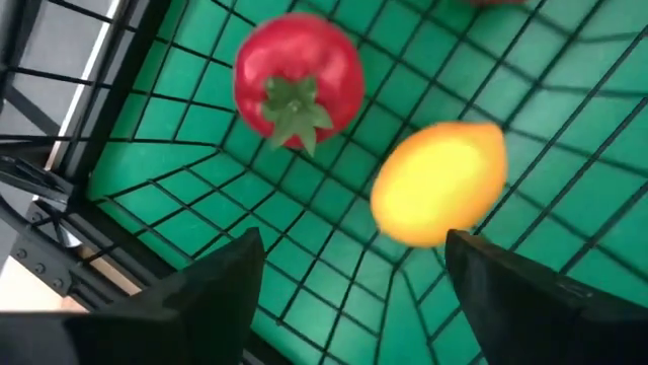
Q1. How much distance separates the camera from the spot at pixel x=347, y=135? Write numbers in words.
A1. twenty centimetres

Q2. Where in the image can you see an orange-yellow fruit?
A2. x=439, y=183

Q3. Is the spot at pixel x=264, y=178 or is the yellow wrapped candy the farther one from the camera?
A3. not found

